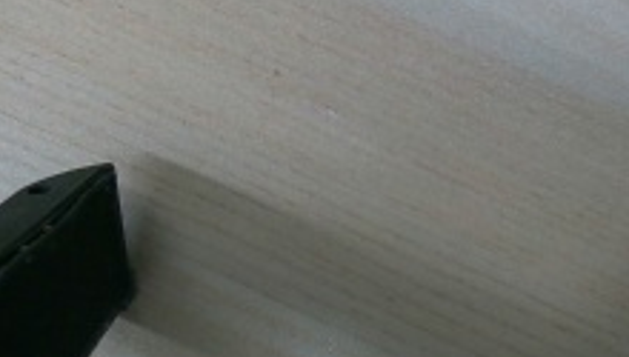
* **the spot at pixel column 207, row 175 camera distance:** 3.9 in
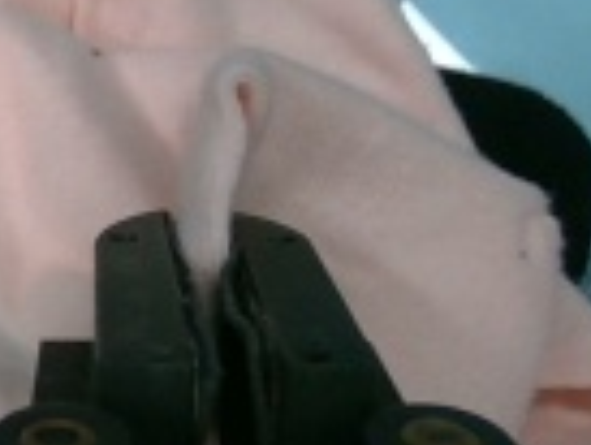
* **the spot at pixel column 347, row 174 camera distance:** 5.0 in
